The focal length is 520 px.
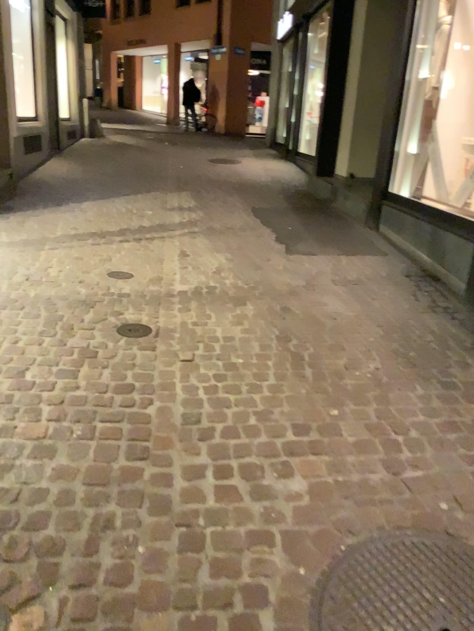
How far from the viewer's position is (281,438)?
2.13m

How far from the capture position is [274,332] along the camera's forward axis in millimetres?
3078

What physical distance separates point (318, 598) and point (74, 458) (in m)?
0.99

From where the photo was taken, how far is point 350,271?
4160 mm

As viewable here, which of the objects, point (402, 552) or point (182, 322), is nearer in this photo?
point (402, 552)

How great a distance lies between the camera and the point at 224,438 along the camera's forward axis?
2.12 metres

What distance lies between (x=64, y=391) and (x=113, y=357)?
0.38 m

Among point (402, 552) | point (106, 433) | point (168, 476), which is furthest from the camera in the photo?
point (106, 433)

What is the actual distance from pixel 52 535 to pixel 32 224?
153 inches

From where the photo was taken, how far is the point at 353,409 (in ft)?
7.72

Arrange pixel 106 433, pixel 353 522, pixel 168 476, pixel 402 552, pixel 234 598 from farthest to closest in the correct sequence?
pixel 106 433, pixel 168 476, pixel 353 522, pixel 402 552, pixel 234 598

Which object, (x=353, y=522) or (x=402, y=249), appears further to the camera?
(x=402, y=249)

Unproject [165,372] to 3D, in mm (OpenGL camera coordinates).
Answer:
(-352, -317, -2600)

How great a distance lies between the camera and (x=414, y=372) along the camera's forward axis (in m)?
2.68

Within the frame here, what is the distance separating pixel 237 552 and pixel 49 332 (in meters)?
1.72

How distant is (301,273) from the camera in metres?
4.06

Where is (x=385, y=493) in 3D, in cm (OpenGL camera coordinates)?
(53, -66, -187)

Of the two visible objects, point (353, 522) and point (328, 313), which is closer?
point (353, 522)

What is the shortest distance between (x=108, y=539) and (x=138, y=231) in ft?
12.0

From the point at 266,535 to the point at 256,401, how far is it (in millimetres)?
777

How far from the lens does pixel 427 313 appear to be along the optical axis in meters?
3.42

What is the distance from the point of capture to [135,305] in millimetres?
3312

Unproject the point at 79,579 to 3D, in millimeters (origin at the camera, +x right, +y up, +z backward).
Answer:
(-446, -769, -1481)
